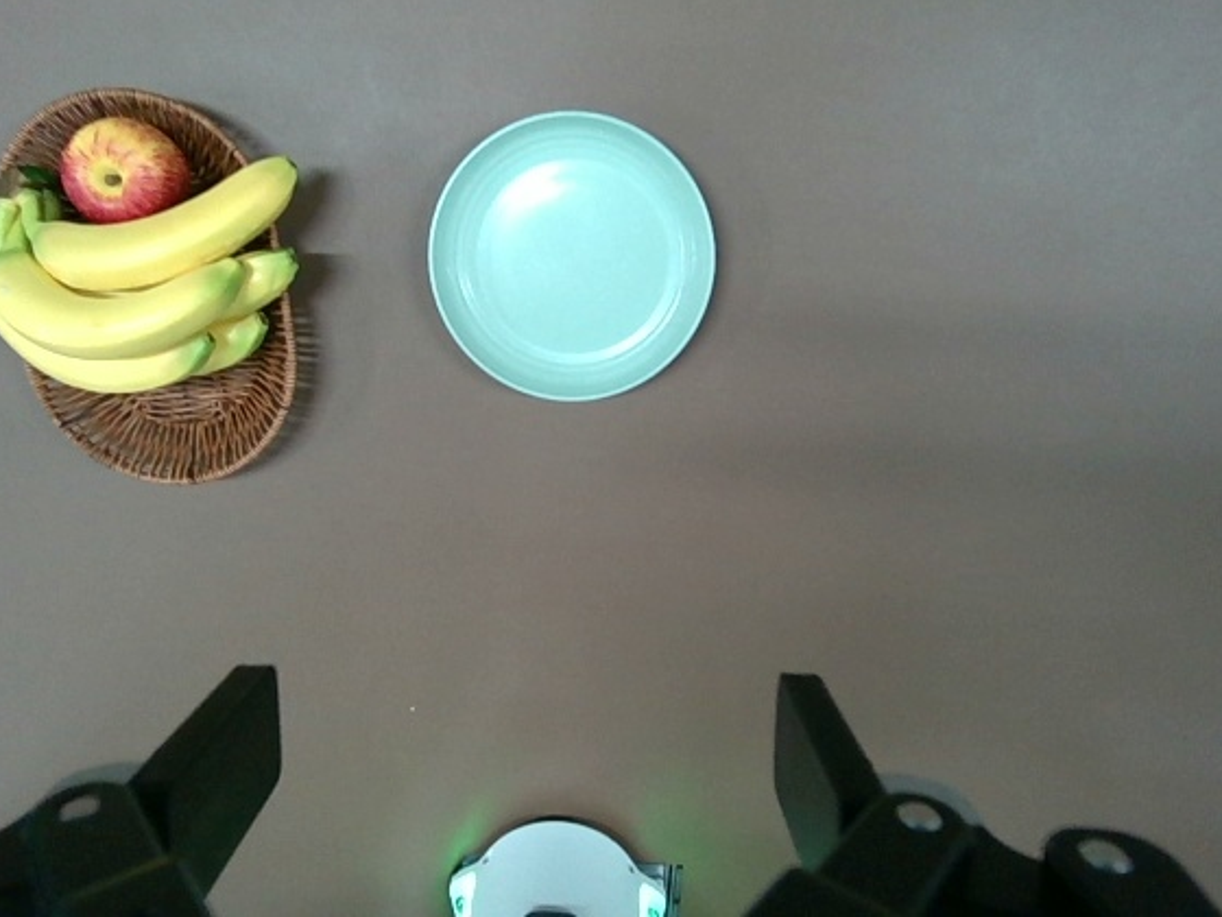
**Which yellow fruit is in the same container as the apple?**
The bananas

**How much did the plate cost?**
I can't tell the plate's price from the photo.

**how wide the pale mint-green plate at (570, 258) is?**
The pale mint-green plate at (570, 258) measures 20.0 cm across.

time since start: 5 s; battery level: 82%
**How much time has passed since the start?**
5 seconds have passed since the start.

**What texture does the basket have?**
The basket has a woven wicker texture.

